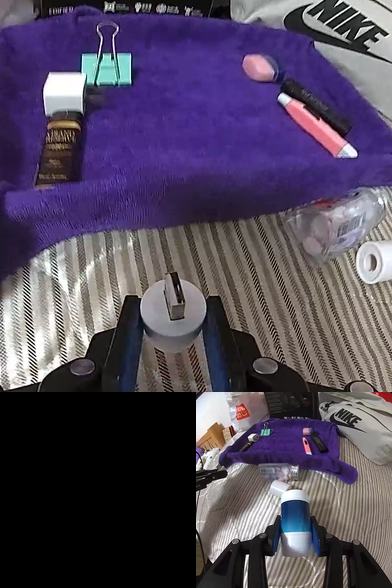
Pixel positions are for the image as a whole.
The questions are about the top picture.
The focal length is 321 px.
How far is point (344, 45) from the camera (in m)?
0.29
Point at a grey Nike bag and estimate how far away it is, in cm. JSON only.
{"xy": [359, 19], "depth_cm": 26.7}
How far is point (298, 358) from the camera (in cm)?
15.8
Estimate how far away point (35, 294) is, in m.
0.15
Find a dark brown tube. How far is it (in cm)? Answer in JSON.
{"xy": [59, 154], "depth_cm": 18.4}
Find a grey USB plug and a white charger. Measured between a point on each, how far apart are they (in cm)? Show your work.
Grey USB plug: at (173, 321), depth ≈ 10.5 cm
White charger: at (65, 94), depth ≈ 19.8 cm
Offset in the image plane ≈ 14.2 cm
Depth offset = 19.8 - 10.5 = 9.3 cm
Straight-line distance = sqrt(offset in the image plane^2 + depth offset^2) = sqrt(14.2^2 + 9.3^2) = 17.0 cm
